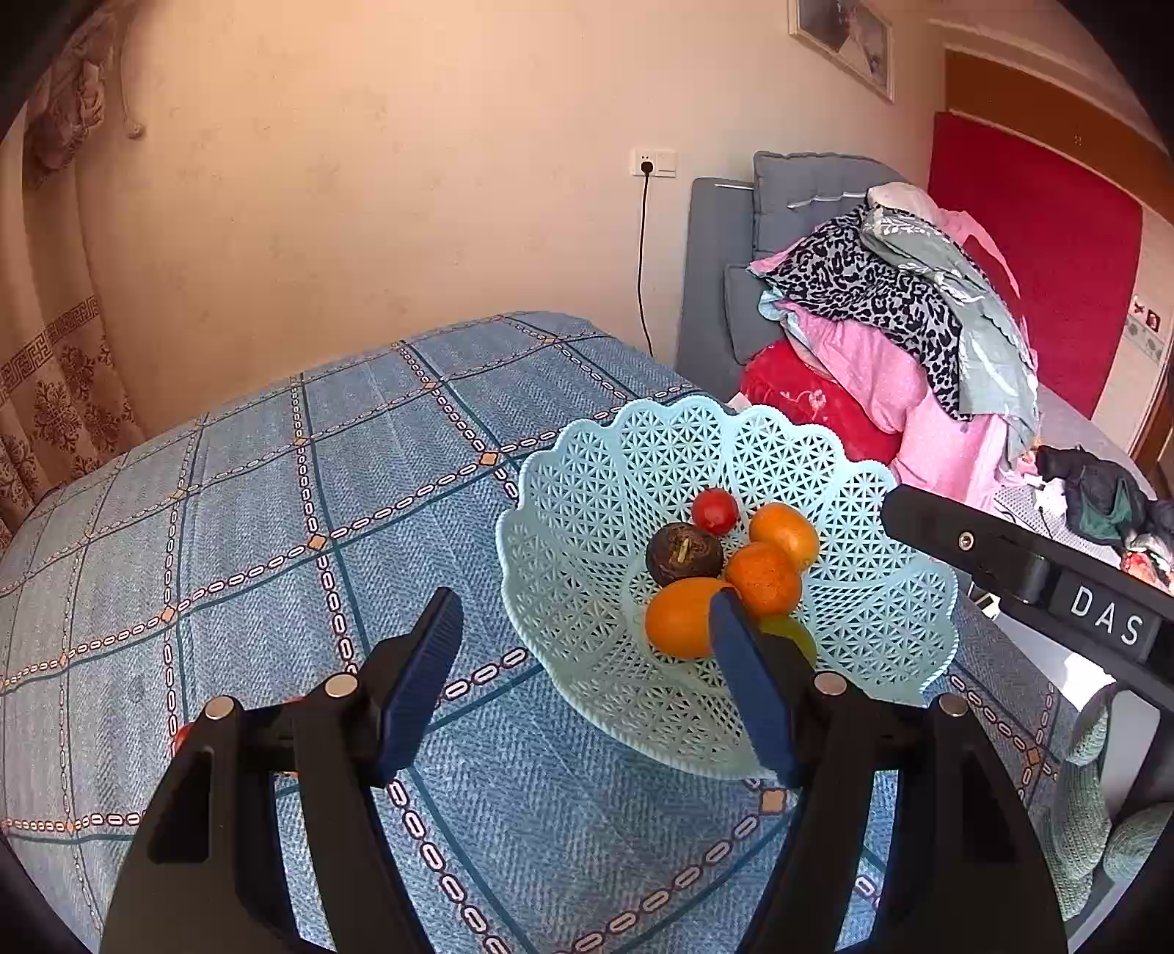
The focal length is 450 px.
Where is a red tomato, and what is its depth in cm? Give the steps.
Location: (715, 511)
Opposite edges: (694, 499), (737, 521)
Size in the image = √((737 - 694)² + (521 - 499)²) = 48 px
True size ≈ 2.7 cm
Distance = focal length × true size / size in the image = 450 × 2.7 / 48 = 25.3 cm
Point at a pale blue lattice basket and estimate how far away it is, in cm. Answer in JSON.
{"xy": [577, 588], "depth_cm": 20.9}
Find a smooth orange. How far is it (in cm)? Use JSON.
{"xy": [674, 617], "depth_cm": 17.9}
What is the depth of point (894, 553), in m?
0.199
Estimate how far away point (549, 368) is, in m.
0.391
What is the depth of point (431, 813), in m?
0.143
